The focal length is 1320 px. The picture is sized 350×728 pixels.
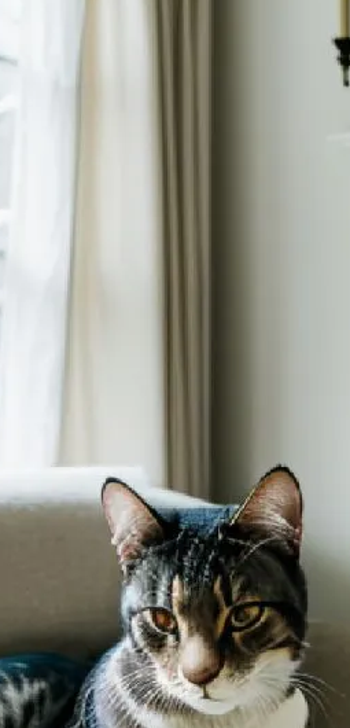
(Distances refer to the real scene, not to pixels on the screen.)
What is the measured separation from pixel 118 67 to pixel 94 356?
674 mm

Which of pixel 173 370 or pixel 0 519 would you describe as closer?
pixel 0 519

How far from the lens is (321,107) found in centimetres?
305

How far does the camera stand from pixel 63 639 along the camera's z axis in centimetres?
222

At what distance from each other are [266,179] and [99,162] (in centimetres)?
41

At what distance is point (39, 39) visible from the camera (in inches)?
119

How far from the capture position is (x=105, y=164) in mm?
3110

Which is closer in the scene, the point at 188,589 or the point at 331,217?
the point at 188,589

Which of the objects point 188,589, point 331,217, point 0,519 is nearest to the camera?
point 188,589

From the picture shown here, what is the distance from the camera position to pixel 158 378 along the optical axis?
3.12 metres

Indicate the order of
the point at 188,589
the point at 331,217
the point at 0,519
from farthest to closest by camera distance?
the point at 331,217
the point at 0,519
the point at 188,589

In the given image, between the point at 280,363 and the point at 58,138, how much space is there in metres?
0.73

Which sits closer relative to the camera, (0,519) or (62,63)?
(0,519)

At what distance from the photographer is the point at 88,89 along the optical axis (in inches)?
122

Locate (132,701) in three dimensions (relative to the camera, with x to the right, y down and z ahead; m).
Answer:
(-0.05, 0.43, 1.67)

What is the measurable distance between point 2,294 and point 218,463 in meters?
0.72

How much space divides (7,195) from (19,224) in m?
0.17

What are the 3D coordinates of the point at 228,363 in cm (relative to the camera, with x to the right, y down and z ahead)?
(13, 0, 331)

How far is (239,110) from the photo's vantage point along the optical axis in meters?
3.30

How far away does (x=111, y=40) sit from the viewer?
3.12 m

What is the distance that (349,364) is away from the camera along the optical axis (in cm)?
296

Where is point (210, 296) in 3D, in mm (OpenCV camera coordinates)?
(90, -170, 3338)

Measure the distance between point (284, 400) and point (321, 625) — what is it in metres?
0.72
